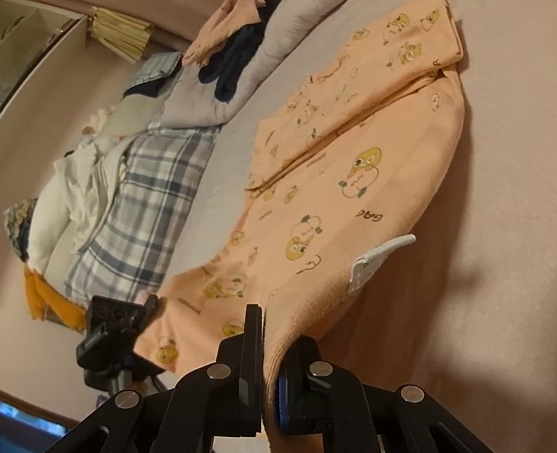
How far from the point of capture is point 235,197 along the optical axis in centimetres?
51.7

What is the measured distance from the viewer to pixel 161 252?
0.796 metres

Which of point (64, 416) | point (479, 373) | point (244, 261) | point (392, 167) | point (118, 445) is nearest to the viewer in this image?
point (118, 445)

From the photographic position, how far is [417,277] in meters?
0.145

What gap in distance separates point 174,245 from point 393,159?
74.0 cm

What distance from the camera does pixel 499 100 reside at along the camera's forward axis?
0.428ft

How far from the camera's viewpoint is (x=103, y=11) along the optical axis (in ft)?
3.648

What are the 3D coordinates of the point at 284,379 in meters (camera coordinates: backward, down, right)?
(-0.076, 0.043, 0.002)

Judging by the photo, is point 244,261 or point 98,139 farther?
point 98,139

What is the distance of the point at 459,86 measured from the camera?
0.158 meters

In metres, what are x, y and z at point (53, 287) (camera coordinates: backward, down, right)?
(-0.876, 0.225, -0.850)

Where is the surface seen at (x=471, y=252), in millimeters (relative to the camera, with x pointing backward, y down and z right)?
(-122, 11, 93)

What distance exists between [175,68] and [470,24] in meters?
1.398

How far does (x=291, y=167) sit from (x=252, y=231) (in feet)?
0.304

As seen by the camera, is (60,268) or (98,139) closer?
(60,268)

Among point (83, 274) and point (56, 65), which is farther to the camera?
point (56, 65)

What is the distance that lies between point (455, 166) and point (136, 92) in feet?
4.836

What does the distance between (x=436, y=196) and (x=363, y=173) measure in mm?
72

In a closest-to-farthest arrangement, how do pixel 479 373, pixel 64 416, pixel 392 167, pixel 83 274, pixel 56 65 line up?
pixel 479 373, pixel 392 167, pixel 83 274, pixel 64 416, pixel 56 65

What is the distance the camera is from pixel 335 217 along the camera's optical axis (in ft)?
0.743

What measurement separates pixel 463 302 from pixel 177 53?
1619mm

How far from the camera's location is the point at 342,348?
0.169 m

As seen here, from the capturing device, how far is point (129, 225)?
810 mm
